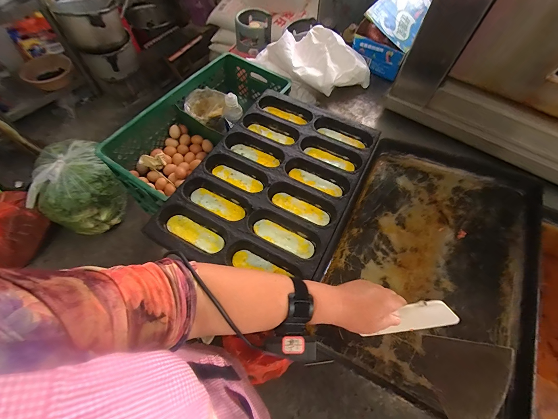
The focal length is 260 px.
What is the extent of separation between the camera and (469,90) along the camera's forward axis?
0.81 meters

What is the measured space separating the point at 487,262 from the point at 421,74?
0.56 meters

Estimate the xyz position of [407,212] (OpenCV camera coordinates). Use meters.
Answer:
(0.337, 0.009, 0.687)

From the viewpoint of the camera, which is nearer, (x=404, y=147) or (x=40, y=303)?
(x=40, y=303)

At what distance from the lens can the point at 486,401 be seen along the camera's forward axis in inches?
11.24

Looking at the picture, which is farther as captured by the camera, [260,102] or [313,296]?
[260,102]

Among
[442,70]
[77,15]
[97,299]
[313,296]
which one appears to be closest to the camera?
[97,299]

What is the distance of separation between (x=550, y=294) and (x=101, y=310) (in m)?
0.87

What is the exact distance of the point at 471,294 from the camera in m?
0.56

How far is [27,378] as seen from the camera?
0.15 meters

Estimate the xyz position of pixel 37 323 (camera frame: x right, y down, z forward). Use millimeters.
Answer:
(-165, 78, 180)

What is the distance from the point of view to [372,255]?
0.63m

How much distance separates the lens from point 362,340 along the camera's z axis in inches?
21.03

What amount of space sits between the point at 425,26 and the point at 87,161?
4.714ft

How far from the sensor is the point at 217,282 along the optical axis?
1.023ft

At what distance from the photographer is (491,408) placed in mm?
279

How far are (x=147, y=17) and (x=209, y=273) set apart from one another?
276.3 centimetres

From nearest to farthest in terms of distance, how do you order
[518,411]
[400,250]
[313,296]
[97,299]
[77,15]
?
[97,299] < [313,296] < [518,411] < [400,250] < [77,15]

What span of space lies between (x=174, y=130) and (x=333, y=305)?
0.90 metres

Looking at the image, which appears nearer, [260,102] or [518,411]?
[518,411]

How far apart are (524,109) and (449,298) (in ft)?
2.05

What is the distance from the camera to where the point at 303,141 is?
2.568 ft

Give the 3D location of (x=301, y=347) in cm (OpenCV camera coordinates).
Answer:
(2.8, 17.7, 33.7)
